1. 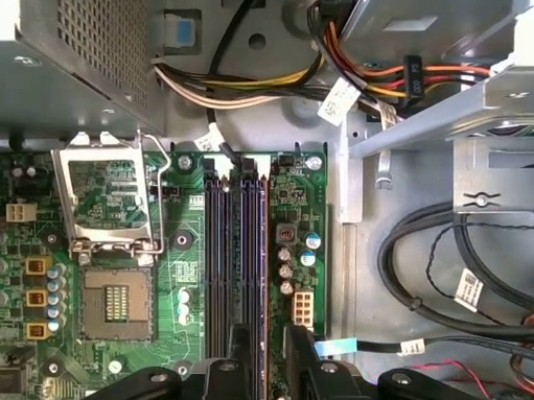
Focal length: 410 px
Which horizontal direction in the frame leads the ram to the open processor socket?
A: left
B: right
A

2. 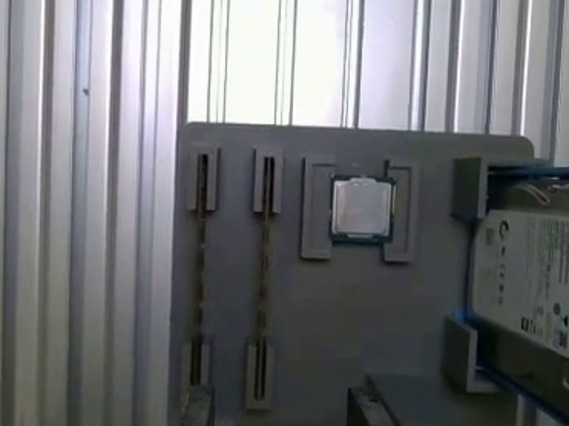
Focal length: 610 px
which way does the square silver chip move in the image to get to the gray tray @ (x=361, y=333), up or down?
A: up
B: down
B

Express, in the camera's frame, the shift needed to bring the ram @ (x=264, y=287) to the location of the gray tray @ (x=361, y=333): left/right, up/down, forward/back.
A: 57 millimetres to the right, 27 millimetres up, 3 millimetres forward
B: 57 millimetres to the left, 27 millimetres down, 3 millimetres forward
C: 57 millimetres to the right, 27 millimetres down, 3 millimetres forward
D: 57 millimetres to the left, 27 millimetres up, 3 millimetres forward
C

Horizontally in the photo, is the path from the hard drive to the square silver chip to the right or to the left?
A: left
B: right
A

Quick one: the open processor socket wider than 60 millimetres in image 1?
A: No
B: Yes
A

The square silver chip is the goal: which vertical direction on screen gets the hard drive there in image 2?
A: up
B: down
A

